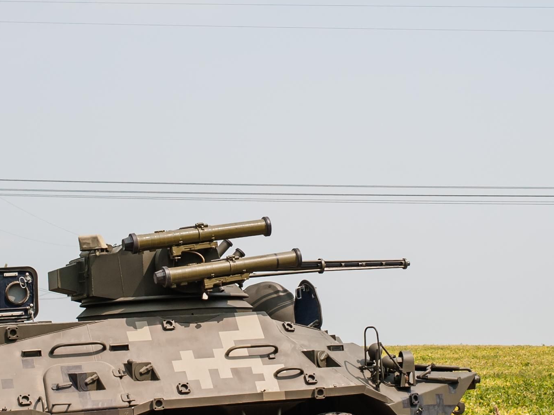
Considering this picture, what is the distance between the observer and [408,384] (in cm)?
1134

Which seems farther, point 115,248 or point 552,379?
point 552,379

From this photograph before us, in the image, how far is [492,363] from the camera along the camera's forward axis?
37827 millimetres

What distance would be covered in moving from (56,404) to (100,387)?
429 millimetres

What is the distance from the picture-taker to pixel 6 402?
9.91 meters

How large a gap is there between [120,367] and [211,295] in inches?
62.7

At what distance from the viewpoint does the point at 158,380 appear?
1044 cm

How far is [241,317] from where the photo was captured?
446 inches

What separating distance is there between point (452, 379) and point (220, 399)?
2.60 meters

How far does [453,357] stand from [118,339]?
3574 centimetres

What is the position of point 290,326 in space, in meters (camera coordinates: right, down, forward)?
(0.14, 1.21, 11.64)

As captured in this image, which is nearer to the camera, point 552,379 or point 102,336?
point 102,336

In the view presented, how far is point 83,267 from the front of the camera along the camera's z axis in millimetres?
11786

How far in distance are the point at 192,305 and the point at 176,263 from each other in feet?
1.46

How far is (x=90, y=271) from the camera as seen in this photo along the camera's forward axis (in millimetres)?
11506

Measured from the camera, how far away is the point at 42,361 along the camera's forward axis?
10318 millimetres

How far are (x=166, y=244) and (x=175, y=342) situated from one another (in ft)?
3.49

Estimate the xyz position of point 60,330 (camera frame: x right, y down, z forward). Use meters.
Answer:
(-2.01, 1.15, 10.62)

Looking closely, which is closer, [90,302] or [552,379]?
[90,302]

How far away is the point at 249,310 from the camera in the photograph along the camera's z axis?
11627 mm

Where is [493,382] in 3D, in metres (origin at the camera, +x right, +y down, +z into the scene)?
(5.29, 4.29, 28.12)
